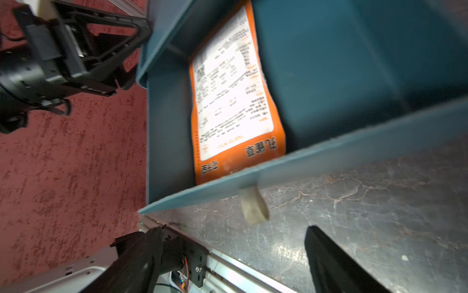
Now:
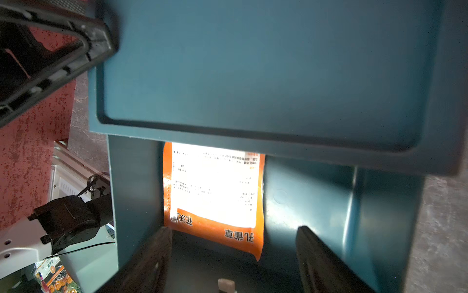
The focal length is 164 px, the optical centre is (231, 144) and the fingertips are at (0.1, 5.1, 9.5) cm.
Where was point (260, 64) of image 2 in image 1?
out of view
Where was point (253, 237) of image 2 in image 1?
[276, 141]
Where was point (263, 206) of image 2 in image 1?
[273, 98]
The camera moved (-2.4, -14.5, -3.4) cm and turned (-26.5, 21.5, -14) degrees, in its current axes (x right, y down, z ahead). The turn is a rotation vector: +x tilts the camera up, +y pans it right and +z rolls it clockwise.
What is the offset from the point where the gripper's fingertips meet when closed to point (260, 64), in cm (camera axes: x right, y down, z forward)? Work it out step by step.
Same point in image 1: out of view, so can't triangulate
Estimated depth ~ 7.6 cm
Right of the camera ~ 1.4 cm
Down from the camera ~ -3.4 cm
From the fingertips = (right, down, depth) - fingertips = (1.4, -3.4, 7.6) - (0.1, 5.1, 9.5) = (1.3, -8.5, -1.9) cm
Is that point where the fingertips would close? no
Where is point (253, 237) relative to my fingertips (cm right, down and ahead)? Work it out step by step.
Same point in image 1: (276, 141)
Lens distortion: small
Corrected for the turn = (276, 141) rotated by (26.5, -21.5, 14) degrees = (224, 65)
Disparity in y = 65 - 237 = -172 px
Pixels from centre = 65 - 144 = -79 px
Depth = (focal length * move down - pixels from centre * move ahead) / disparity = (164 * (-14.5) - (-79) * (-3.4)) / (-172) = (-2378 - 268.6) / (-172) = -2646.6 / (-172) = 15.4 cm
Right of the camera ~ 2.1 cm
Down from the camera ~ 8.2 cm
From the fingertips = (right, down, depth) - fingertips = (2.1, 8.2, 15.4) - (0.1, 5.1, 9.5) = (2.0, 3.1, 5.9) cm
Is that point where the fingertips would close? no
